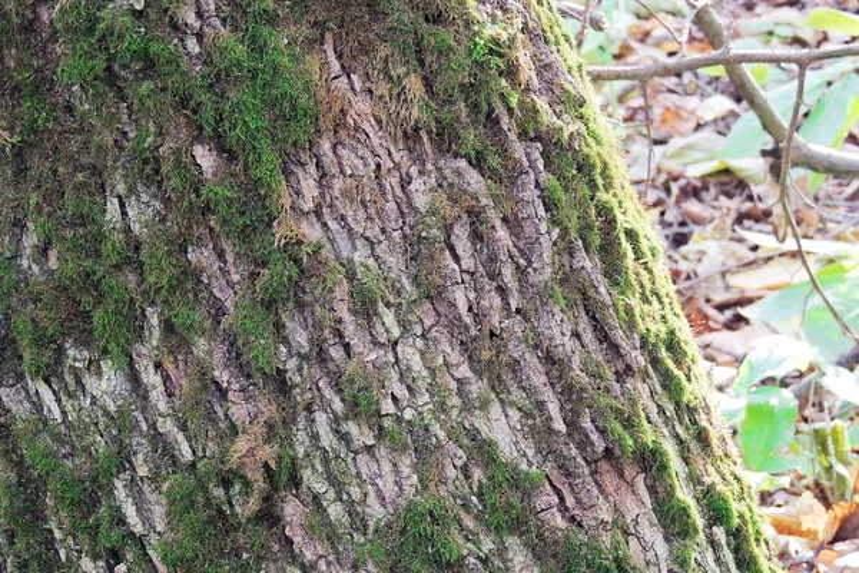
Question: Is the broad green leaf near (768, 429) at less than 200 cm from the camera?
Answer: Yes

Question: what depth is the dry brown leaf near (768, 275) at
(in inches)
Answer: About 61.2 in.

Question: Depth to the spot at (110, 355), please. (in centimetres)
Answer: 80.7 cm, roughly.

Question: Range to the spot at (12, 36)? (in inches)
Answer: The camera is 31.4 in from the spot at (12, 36).

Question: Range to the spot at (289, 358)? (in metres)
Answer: The camera is 0.800 m from the spot at (289, 358).

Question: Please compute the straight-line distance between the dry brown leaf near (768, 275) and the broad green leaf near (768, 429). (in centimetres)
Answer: I'd say 47.9 cm.

